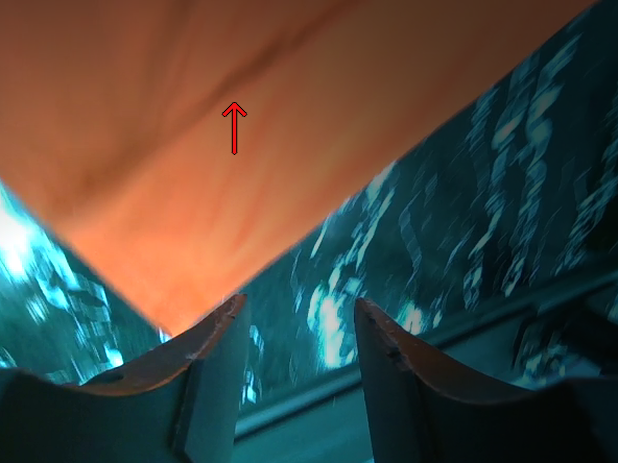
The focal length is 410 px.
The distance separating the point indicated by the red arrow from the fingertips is one hundred twenty-five millimetres.
